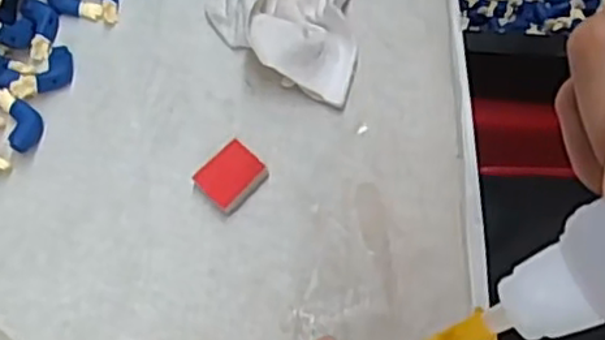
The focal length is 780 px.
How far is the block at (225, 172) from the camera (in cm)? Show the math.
Edges: (253, 153), (207, 200)
True size: about 2.3 cm
Size in the image = sqrt((253 - 207)^2 + (200 - 153)^2) = 66 px
Depth = focal length * true size / size in the image = 780 * 2.3 / 66 = 27.2 cm
